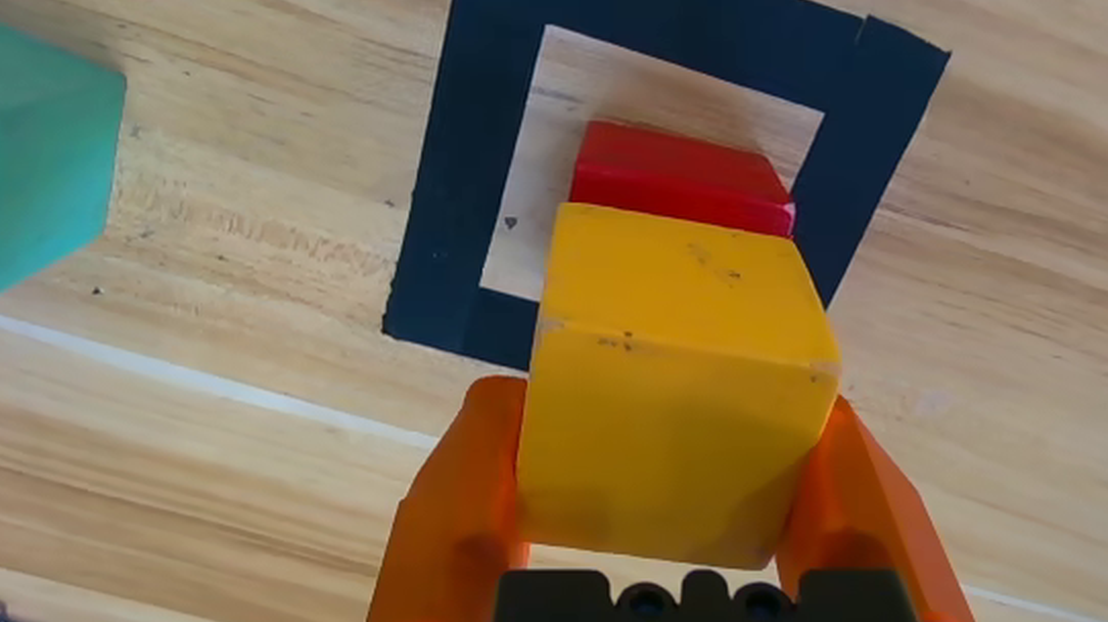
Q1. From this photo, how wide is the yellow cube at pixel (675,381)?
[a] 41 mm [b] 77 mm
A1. a

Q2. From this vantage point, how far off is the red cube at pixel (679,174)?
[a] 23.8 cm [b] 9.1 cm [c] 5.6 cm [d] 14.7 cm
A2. d

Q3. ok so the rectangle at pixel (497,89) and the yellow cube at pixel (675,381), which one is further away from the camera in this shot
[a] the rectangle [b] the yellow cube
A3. a

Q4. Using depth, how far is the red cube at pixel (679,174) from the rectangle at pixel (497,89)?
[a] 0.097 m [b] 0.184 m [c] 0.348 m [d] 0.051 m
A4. d

